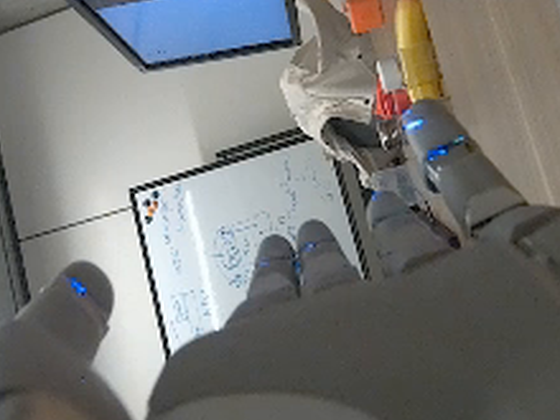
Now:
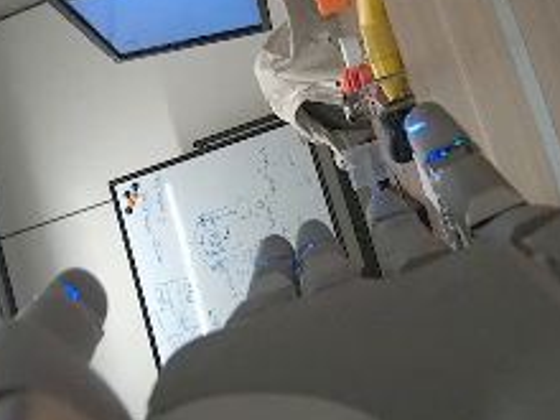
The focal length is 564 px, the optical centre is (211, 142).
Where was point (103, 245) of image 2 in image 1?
[120, 252]
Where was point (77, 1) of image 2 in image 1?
[106, 10]
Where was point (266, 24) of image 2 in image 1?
[295, 39]
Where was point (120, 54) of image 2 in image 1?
[147, 64]
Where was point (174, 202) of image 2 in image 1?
[194, 213]
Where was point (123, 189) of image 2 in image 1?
[143, 197]
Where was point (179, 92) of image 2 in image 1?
[204, 104]
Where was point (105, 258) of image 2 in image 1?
[123, 266]
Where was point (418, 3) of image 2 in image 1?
[472, 34]
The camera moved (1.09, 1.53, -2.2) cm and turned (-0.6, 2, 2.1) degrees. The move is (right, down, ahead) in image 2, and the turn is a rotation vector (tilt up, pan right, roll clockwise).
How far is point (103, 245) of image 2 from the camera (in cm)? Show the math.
Match in image 1: (120, 252)
Lens distortion: small, but non-square pixels can throw off triangulation
Depth ~ 234.6 cm
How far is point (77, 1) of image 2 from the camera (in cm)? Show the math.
Match in image 1: (106, 10)
Lens distortion: small, but non-square pixels can throw off triangulation
Depth ~ 98.6 cm
